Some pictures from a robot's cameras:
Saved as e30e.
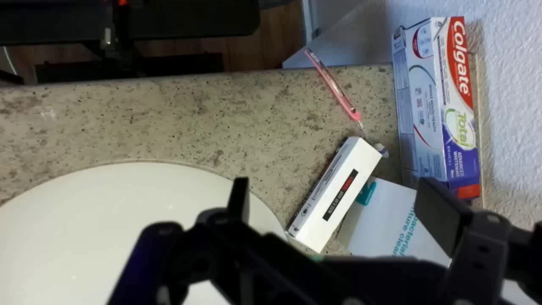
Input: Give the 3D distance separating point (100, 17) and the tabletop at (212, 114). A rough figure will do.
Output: 0.19 m.
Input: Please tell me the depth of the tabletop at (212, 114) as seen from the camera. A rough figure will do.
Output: 0.40 m.
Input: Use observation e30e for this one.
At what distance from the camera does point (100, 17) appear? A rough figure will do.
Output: 0.40 m.
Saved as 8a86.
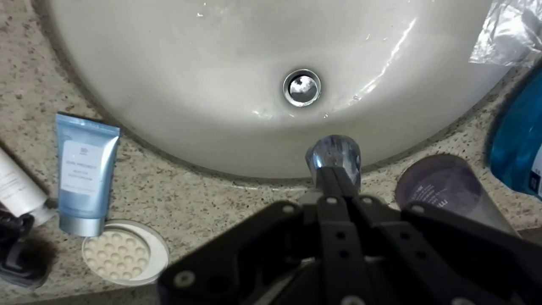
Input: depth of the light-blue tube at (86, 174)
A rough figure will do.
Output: 0.28 m.
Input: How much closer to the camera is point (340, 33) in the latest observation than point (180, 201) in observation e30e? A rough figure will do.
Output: 0.12 m.
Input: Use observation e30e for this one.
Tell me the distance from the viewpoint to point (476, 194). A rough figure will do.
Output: 0.41 m.
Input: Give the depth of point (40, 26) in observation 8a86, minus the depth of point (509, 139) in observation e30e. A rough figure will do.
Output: -0.16 m.
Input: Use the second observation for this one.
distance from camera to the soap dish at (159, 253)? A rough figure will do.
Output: 0.35 m.
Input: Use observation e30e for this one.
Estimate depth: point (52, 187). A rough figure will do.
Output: 0.36 m.
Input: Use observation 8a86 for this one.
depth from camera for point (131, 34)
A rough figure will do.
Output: 0.27 m.
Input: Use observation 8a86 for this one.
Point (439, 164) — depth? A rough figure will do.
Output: 0.30 m.
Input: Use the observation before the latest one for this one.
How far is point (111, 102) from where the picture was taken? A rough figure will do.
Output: 0.37 m.
